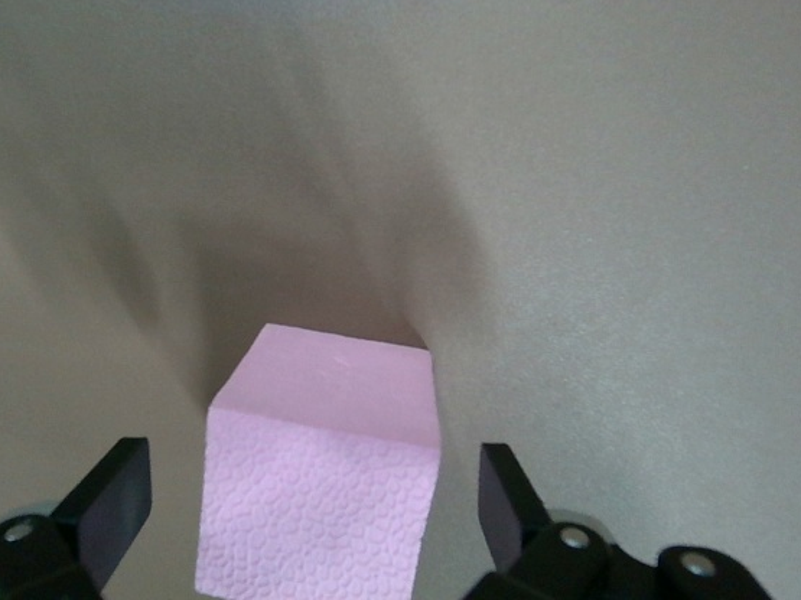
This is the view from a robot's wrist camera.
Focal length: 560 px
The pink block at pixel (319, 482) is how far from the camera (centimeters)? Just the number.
14.2
